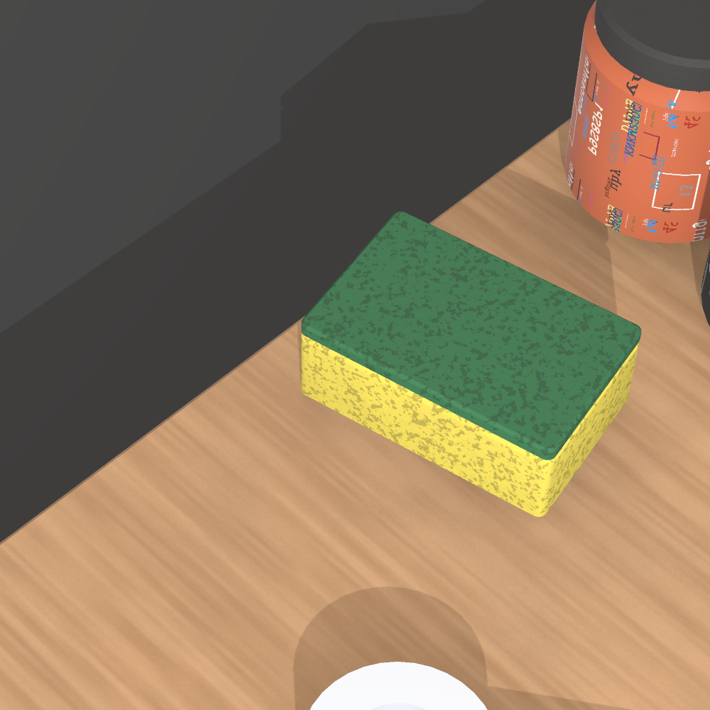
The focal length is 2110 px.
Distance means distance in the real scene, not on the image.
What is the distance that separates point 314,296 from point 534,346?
1.113 feet

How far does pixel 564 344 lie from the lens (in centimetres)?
71.2

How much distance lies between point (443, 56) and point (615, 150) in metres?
0.25

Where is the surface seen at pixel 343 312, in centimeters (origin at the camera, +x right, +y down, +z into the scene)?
(-0.4, -1.4, 71.8)

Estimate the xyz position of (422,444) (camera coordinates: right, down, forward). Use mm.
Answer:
(23, 31, 722)

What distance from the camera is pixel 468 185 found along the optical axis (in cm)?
109.3

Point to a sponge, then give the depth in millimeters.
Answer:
(468,361), 706 millimeters

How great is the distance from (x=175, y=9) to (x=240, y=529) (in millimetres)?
224

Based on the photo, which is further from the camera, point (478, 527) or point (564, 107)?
point (564, 107)

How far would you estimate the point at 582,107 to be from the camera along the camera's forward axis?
0.77m

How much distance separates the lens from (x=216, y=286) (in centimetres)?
96.5

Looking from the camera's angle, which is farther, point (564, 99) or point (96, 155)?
point (564, 99)

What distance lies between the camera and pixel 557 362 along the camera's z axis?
707 mm

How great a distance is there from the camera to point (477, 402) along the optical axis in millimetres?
696

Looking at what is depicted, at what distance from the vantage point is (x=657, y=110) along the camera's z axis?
737mm

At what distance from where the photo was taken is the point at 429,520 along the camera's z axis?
2.342 feet

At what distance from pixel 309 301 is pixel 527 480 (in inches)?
13.91
